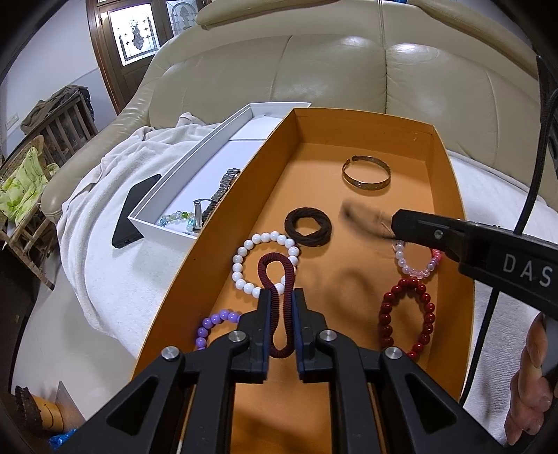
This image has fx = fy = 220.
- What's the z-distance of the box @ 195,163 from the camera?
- 29.2cm from the camera.
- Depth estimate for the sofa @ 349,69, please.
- Estimated at 32.2cm.
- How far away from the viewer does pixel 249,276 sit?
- Depth: 18.9cm.
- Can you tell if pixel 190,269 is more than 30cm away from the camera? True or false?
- False.
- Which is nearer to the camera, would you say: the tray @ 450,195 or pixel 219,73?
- The tray @ 450,195.
